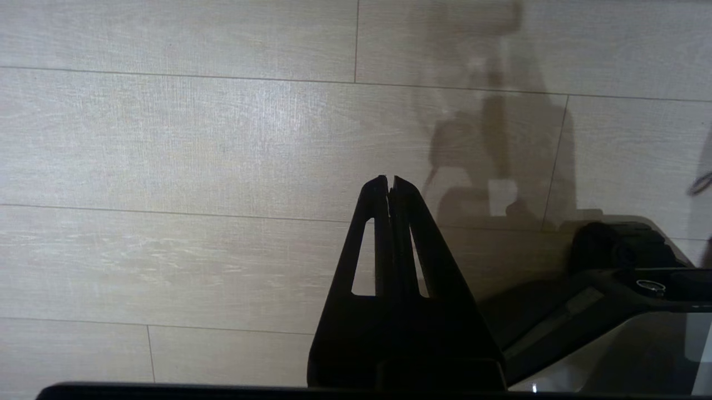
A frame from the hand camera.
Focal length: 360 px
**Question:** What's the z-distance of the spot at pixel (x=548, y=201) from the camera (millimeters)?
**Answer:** It's roughly 523 millimeters from the lens.

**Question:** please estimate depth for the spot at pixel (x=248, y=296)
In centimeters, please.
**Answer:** Estimated at 57.4 centimeters.

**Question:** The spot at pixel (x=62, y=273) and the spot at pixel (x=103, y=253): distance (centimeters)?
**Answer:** 8.3 centimeters

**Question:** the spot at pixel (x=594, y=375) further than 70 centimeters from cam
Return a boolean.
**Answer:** False

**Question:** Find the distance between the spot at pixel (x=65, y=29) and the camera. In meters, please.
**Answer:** I'd say 0.474 meters.

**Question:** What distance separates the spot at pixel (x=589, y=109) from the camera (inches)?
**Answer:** Close to 19.2 inches.

